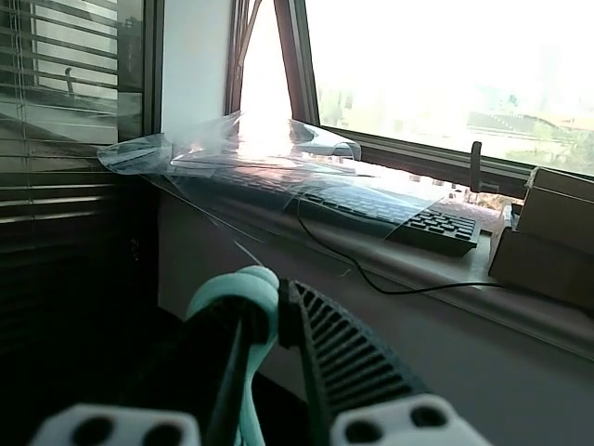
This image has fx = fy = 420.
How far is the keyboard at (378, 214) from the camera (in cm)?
49.5
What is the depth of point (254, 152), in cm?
59.5
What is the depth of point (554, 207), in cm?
37.2
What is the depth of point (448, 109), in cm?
78.8
